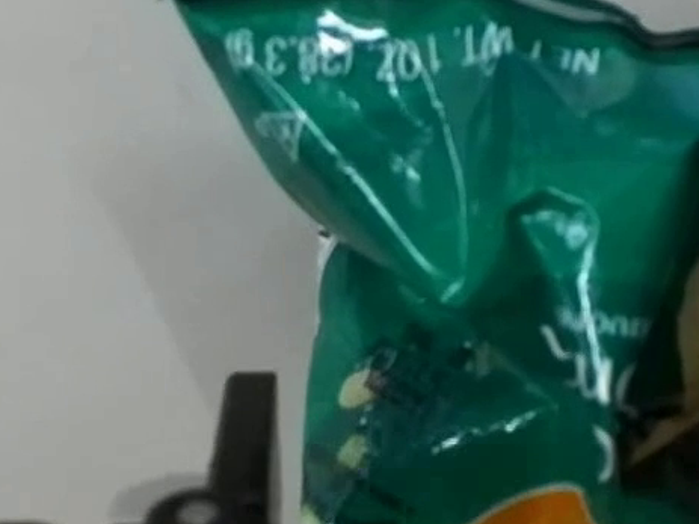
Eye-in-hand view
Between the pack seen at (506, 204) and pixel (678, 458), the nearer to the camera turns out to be the pack seen at (506, 204).
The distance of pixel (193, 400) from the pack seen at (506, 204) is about 95 millimeters.
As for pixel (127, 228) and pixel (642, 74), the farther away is pixel (127, 228).
